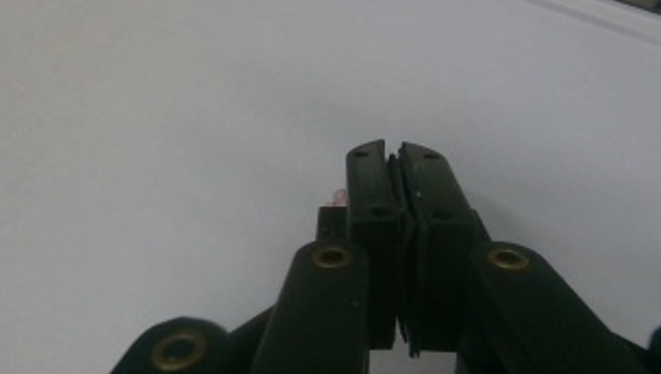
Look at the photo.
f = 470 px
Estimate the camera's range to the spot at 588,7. Approximately 15.7 centimetres
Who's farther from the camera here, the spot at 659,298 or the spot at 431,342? The spot at 659,298
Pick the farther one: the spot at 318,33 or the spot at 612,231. The spot at 318,33
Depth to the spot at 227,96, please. Approximately 15.8 centimetres
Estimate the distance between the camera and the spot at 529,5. Approximately 16.0 centimetres
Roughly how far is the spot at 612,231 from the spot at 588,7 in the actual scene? Approximately 8.1 centimetres
